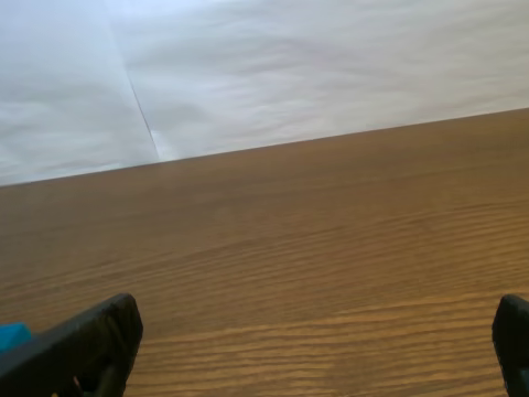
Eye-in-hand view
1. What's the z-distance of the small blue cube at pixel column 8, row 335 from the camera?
30.5 cm
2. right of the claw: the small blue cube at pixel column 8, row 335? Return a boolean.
false
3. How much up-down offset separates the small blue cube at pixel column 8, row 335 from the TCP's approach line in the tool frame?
17.0 cm down
